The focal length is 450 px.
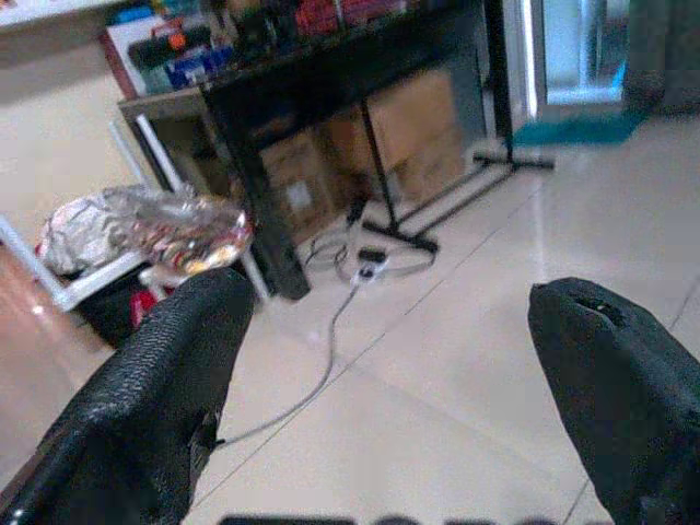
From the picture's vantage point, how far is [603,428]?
0.245ft

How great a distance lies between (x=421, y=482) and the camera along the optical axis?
0.836m

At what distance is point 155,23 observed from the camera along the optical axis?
4.889ft

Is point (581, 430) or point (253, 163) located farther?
point (253, 163)

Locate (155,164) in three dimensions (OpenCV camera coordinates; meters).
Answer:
(-0.740, -0.352, 1.638)

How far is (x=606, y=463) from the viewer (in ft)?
0.244

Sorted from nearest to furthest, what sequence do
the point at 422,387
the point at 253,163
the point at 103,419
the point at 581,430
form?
the point at 103,419, the point at 581,430, the point at 422,387, the point at 253,163

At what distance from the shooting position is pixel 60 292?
129.7cm

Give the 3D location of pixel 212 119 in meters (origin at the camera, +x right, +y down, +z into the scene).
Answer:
(-0.373, -0.363, 1.153)

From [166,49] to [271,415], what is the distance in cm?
119.9

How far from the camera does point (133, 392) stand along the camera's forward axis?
0.060 meters

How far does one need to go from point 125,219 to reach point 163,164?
259mm

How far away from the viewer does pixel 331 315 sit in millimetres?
1319

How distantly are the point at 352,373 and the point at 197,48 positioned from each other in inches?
47.04

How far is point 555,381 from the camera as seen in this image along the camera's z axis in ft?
0.292

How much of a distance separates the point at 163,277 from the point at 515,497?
102.2cm

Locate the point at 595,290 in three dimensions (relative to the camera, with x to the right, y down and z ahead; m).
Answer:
(0.045, 0.006, 0.085)

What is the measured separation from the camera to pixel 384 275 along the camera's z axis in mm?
1421

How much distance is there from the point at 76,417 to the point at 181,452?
1.8cm

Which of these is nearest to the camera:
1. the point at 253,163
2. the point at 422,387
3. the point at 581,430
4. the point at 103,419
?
the point at 103,419

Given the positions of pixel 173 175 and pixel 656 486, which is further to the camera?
pixel 173 175

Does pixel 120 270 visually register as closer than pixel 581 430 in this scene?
No
